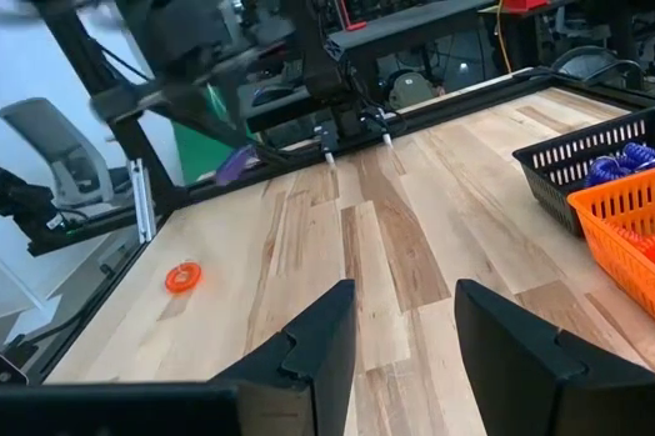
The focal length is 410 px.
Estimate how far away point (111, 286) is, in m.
0.543
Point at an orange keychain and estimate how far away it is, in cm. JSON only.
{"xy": [184, 275], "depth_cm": 50.0}
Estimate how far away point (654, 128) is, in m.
0.396
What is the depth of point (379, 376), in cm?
28.4
